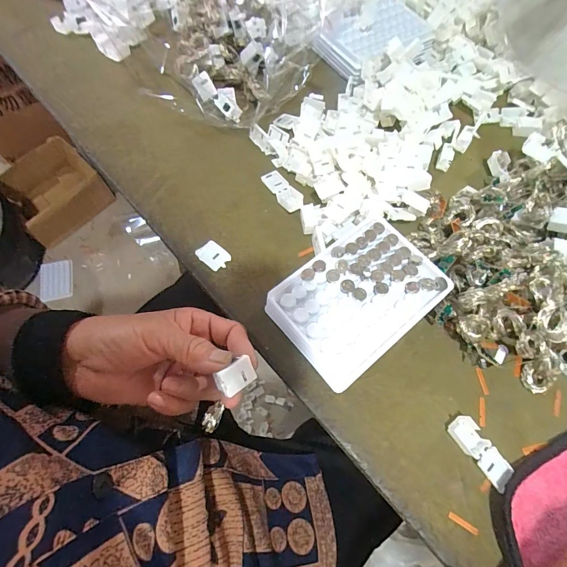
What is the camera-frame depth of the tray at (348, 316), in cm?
28.7
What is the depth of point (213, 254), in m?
0.308
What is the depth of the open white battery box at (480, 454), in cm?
25.4
